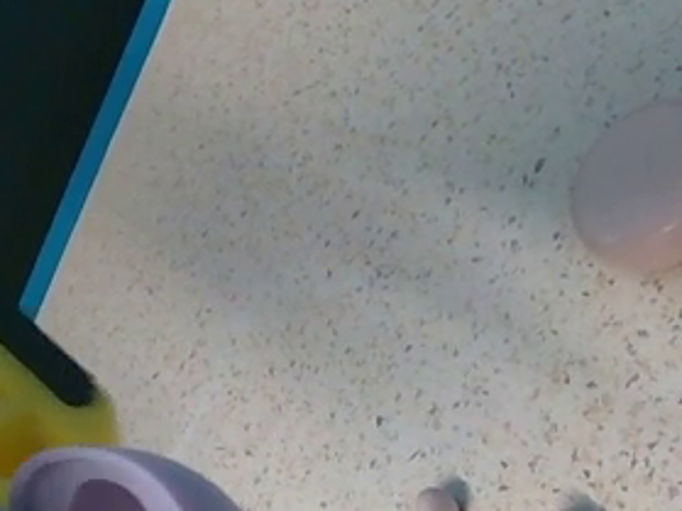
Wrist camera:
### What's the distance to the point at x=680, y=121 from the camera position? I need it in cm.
~27.6 centimeters.

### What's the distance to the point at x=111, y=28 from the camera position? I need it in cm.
~72.4 centimeters.

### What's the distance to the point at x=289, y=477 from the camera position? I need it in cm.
~38.1 centimeters.

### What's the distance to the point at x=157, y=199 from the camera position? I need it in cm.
~57.1 centimeters.

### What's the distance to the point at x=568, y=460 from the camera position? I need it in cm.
~28.3 centimeters.

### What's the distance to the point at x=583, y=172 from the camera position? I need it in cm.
~29.6 centimeters.

